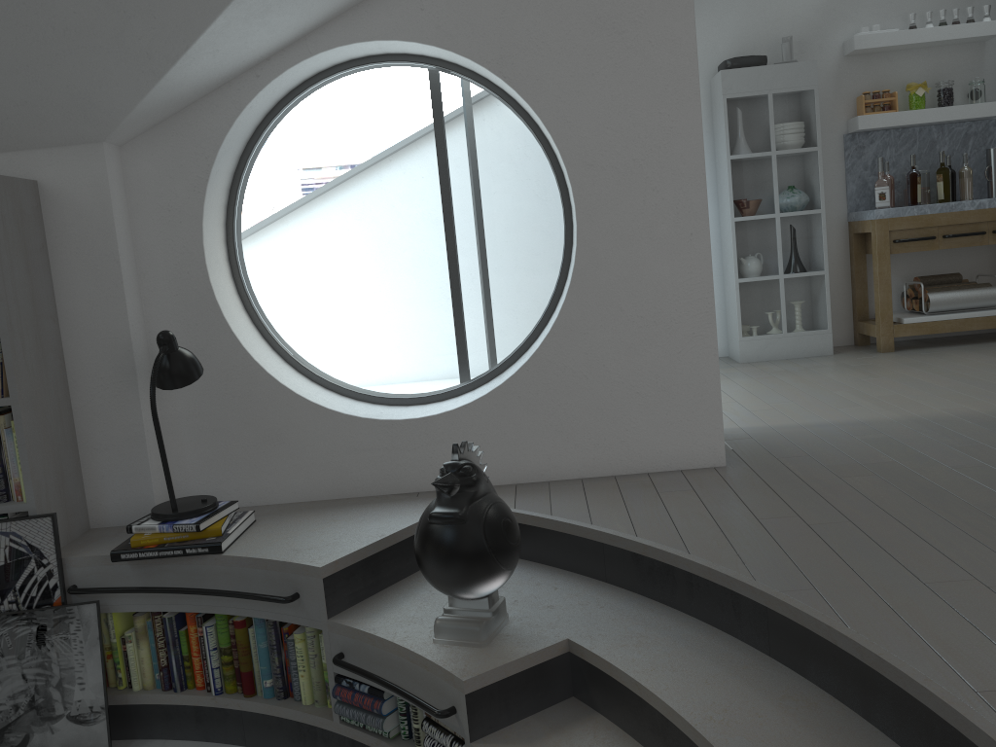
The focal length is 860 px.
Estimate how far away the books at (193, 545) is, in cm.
311.4
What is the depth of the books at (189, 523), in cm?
310.7
